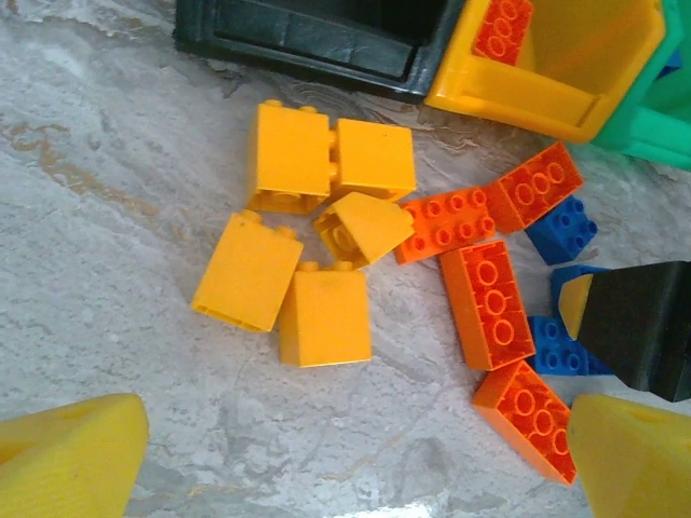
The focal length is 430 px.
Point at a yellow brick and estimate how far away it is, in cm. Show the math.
Pixel: (325, 317)
Endpoints: (325, 270), (325, 364)
Size in pixels = 364 - 270 = 94 px
Actual size ≈ 3.8 cm
Depth = focal length · actual size / size in pixels = 430 · 3.8 / 94 = 17.4 cm
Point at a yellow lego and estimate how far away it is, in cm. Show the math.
Pixel: (243, 286)
Endpoints: (212, 256), (287, 286)
Size in pixels = √((287 - 212)² + (286 - 256)²) = 81 px
Actual size ≈ 3.1 cm
Depth = focal length · actual size / size in pixels = 430 · 3.1 / 81 = 16.5 cm
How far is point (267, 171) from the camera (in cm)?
17.5
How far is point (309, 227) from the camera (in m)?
0.212
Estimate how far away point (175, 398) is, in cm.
17.5
